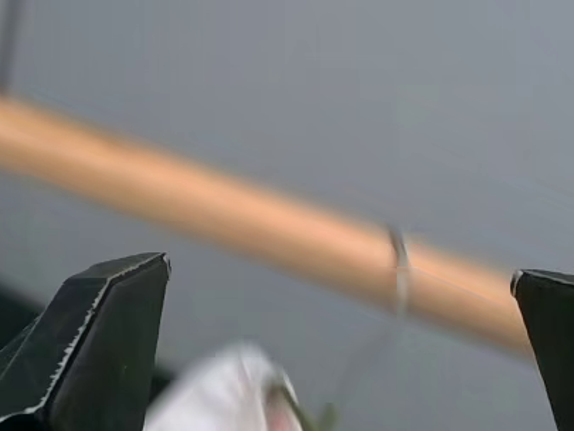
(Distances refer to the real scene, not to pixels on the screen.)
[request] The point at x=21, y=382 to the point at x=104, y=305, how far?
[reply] 0.6 inches.
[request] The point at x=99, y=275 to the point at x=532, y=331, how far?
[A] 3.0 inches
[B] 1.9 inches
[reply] [A]
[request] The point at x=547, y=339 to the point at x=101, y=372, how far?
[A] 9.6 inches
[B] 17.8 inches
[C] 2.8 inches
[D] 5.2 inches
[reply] [C]
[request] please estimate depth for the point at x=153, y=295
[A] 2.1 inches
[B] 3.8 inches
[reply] [B]
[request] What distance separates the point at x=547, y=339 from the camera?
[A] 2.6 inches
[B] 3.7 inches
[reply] [B]
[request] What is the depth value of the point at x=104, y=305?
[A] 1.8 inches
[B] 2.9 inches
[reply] [B]
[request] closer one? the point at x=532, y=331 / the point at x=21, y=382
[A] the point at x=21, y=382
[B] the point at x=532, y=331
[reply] [A]
